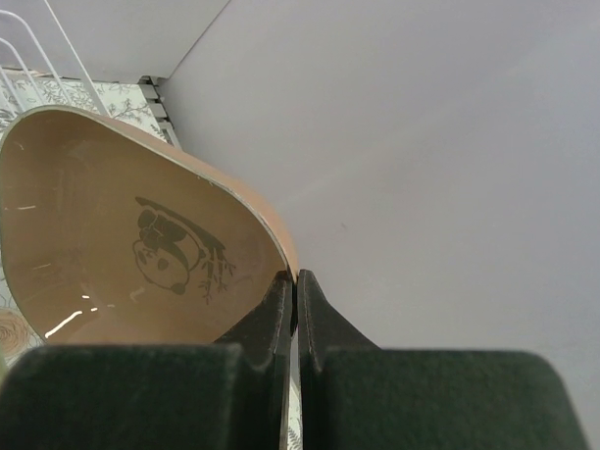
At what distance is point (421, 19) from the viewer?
0.36m

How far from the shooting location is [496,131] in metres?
0.34

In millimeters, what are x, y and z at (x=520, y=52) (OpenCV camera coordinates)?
(184, -144, 321)

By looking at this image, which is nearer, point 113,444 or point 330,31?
point 113,444

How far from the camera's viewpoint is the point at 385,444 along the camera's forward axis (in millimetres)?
29

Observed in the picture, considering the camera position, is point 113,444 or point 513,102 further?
point 513,102

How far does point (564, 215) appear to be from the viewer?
32.6cm

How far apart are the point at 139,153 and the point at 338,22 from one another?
1.011ft

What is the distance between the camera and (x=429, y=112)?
1.210 feet

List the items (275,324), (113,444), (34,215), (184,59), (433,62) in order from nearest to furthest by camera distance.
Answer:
1. (113,444)
2. (275,324)
3. (34,215)
4. (433,62)
5. (184,59)

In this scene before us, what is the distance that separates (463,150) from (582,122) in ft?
0.30

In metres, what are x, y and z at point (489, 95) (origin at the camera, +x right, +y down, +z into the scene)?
(0.167, -0.114, 0.339)

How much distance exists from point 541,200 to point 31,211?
371mm

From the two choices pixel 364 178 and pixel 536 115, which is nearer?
pixel 536 115

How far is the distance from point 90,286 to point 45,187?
0.06 metres

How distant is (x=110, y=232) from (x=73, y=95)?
0.31 m

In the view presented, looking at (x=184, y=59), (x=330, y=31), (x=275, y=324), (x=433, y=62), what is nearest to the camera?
(x=275, y=324)

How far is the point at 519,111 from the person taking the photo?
1.081 ft

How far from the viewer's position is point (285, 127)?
18.11 inches

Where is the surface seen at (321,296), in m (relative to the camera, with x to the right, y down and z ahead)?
(0.006, 0.021, 0.115)

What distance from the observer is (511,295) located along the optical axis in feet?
1.19

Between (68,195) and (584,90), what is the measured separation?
1.212ft

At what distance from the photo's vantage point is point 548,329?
35.1 centimetres
